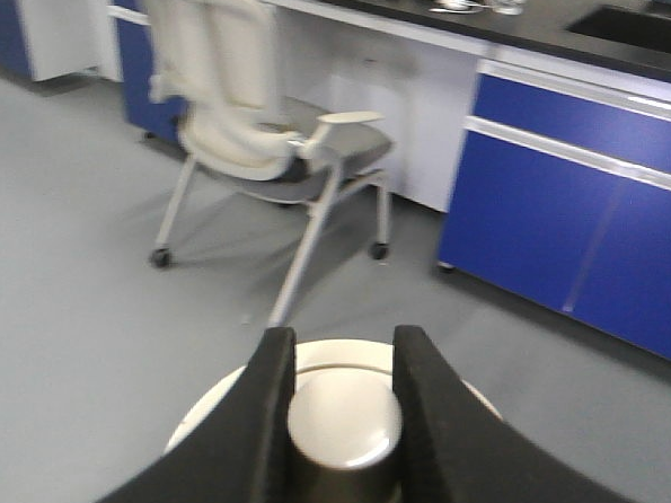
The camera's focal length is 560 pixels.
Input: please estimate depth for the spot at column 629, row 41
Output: I'd say 150.2 cm.
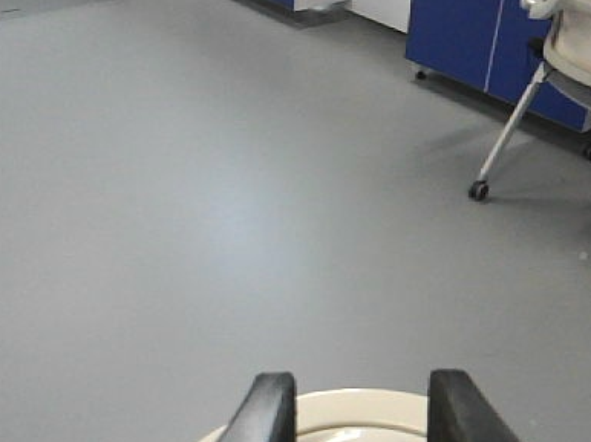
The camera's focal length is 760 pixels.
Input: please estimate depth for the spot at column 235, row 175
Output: I'd say 227.2 cm.
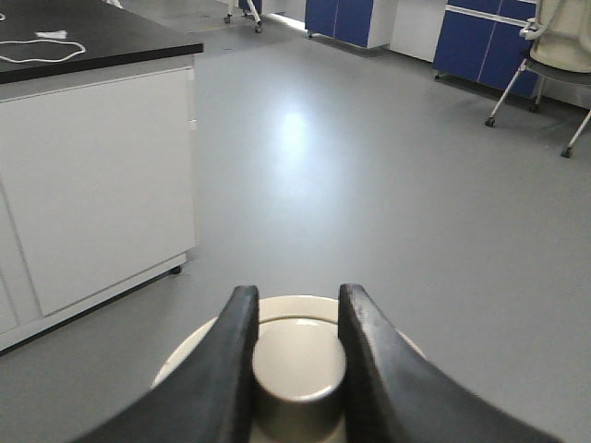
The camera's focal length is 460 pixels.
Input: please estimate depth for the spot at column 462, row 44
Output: I'd say 342.0 cm.
